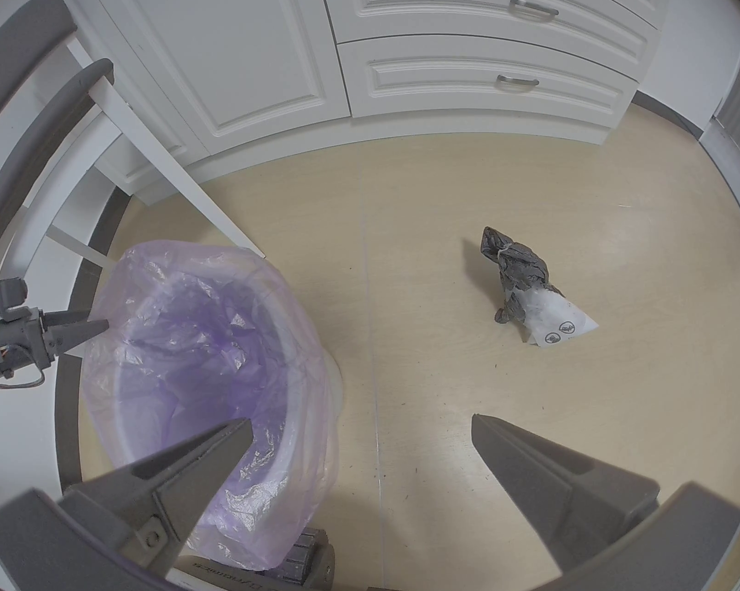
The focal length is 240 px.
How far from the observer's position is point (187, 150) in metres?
0.49

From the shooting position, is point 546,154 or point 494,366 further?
point 546,154

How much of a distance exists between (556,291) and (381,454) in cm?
37.3

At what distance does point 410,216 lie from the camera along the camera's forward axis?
18.73 inches

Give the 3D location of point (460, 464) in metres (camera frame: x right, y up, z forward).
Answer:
(0.143, -0.260, 0.308)

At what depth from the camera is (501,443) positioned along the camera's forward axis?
7.0 cm

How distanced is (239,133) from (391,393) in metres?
0.69

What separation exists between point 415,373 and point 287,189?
0.52 m

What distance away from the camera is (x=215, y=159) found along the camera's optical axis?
21.74 inches

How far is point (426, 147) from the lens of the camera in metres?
0.55

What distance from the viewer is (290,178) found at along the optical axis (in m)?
0.56

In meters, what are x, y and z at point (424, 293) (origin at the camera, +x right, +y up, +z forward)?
(0.095, 0.003, 0.414)

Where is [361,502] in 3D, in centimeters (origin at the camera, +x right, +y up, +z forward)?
(-0.8, -32.8, 30.1)

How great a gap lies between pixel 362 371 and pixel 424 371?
100 millimetres

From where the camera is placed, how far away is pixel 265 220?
1.714ft

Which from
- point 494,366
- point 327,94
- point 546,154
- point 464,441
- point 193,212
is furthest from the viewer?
point 193,212

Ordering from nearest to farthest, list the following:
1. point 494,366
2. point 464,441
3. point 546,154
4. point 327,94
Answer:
1. point 464,441
2. point 494,366
3. point 327,94
4. point 546,154

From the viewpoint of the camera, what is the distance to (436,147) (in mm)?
546

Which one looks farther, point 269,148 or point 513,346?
point 269,148

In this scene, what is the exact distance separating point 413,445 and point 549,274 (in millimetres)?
394

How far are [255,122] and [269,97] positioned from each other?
0.259ft

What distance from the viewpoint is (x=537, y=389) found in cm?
33.2

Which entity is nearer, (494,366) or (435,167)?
(494,366)
